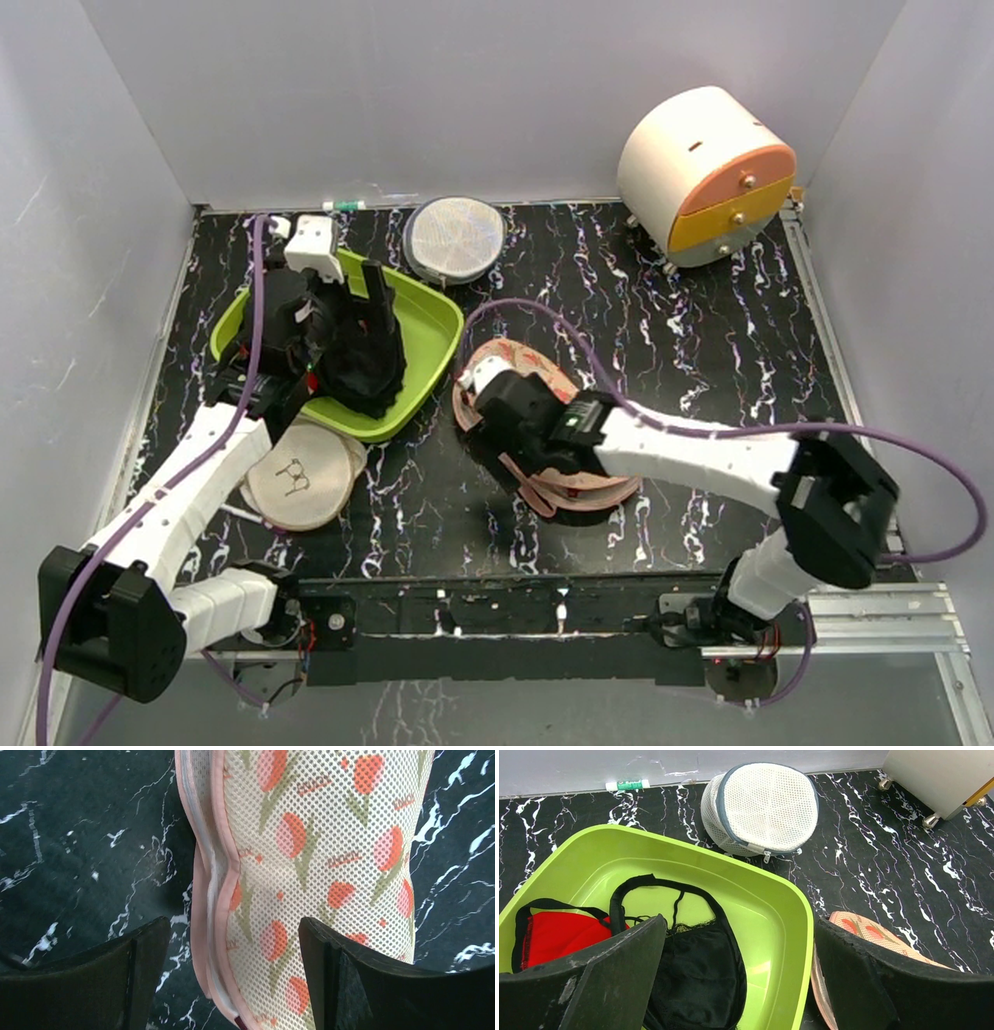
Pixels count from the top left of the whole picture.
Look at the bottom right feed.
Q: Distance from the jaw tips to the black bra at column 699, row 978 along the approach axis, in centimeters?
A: Close to 4.0 cm.
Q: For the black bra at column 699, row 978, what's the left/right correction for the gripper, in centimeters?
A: Should be 5.2 cm left.
